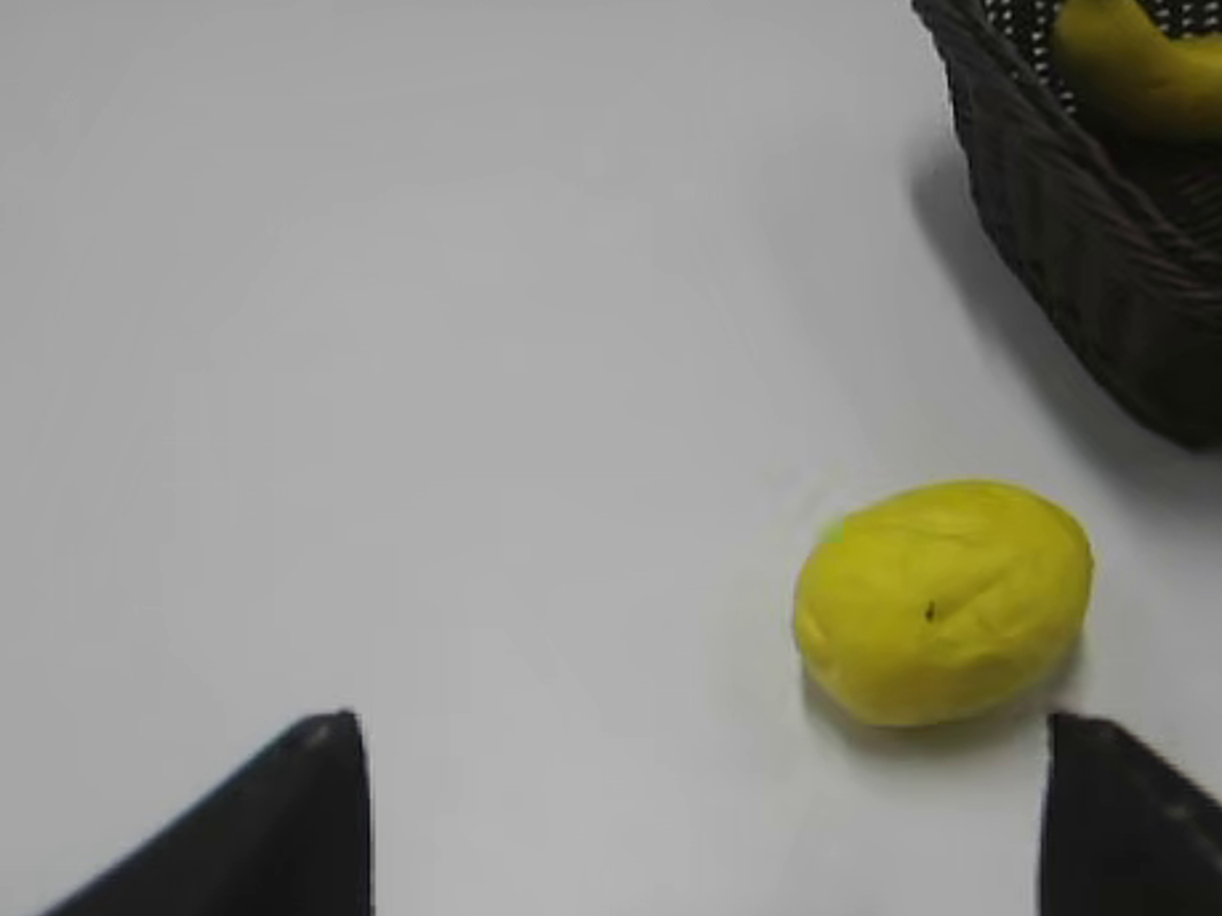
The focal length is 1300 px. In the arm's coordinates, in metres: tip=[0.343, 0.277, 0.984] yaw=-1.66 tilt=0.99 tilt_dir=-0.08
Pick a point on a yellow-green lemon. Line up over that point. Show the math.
Yellow-green lemon: at (943, 603)
Going straight down, the gripper lands: below the picture
Error right in the picture ≈ 0.062 m
Error up in the picture ≈ 0.123 m
Picture right, in the arm's axes = (cos(yaw), sin(yaw)) = (cos(-1.66), sin(-1.66)) = (-0.089, -0.996)
Picture up, in the arm's axes = (-sin(yaw), cos(yaw)) = (0.996, -0.089)
Move = error right × picture right + error up × picture up = 0.062 × (-0.089, -0.996) + 0.123 × (0.996, -0.089) = (0.117, -0.073) m
Goal = tip + move = (0.343, 0.277) + (0.117, -0.073) = (0.460, 0.204) m
Distance to move = √(0.117² + (-0.073)²) = 0.138 m
Lined up already (within 0.02 m)? 0.138 ≥ 0.02, so no
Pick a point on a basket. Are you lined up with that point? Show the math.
Basket: at (1154, 288)
Going straight down, the gripper lands: below the picture
Error right in the picture ≈ 0.121 m
Error up in the picture ≈ 0.200 m
Picture right, in the arm's axes = (cos(yaw), sin(yaw)) = (cos(-1.66), sin(-1.66)) = (-0.089, -0.996)
Picture up, in the arm's axes = (-sin(yaw), cos(yaw)) = (0.996, -0.089)
Move = error right × picture right + error up × picture up = 0.121 × (-0.089, -0.996) + 0.200 × (0.996, -0.089) = (0.188, -0.138) m
Goal = tip + move = (0.343, 0.277) + (0.188, -0.138) = (0.531, 0.139) m
Distance to move = √(0.188² + (-0.138)²) = 0.233 m
Lined up (within 0.02 m)? 0.233 ≥ 0.02, so no
